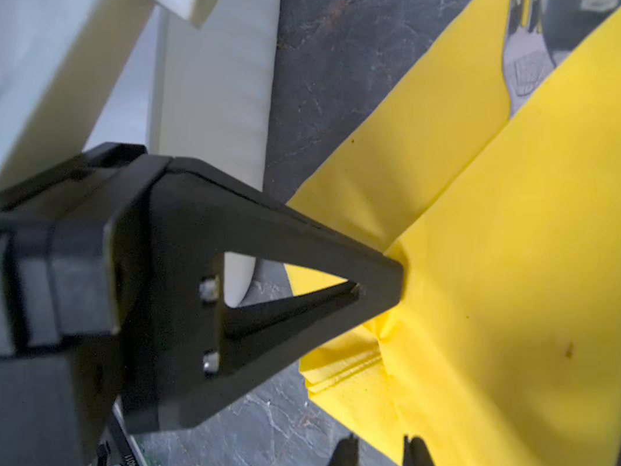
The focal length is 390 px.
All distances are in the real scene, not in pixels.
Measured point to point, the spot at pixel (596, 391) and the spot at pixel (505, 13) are 111 millimetres apart.
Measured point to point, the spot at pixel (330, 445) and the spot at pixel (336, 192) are 110 millimetres apart.
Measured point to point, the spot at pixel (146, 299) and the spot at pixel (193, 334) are 15 millimetres apart.
